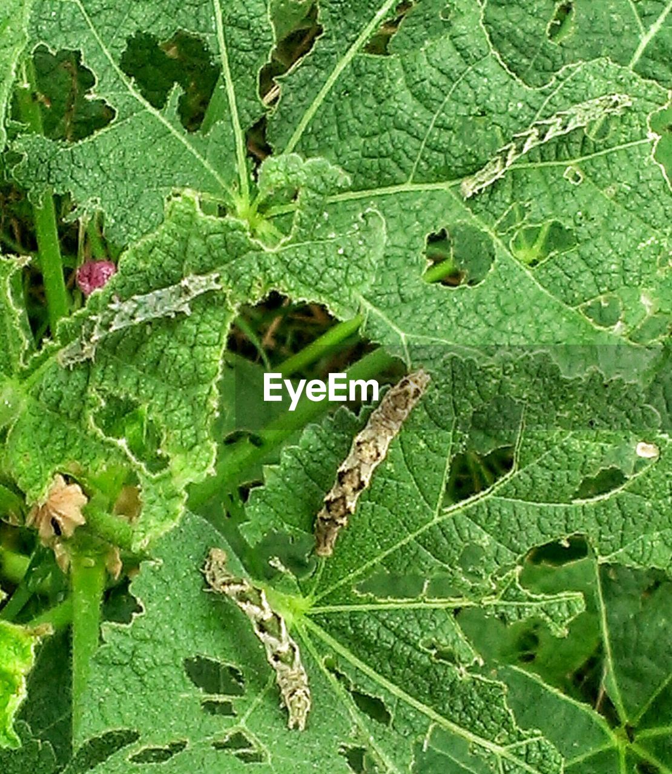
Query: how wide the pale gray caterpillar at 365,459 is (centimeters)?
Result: 0.5 cm
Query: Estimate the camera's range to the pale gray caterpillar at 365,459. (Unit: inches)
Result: 12.1 in
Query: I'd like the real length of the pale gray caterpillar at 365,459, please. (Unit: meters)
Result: 0.035 m
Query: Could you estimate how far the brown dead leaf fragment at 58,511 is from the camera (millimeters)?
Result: 292 mm
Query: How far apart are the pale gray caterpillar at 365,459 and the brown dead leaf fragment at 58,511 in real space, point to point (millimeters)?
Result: 52 mm
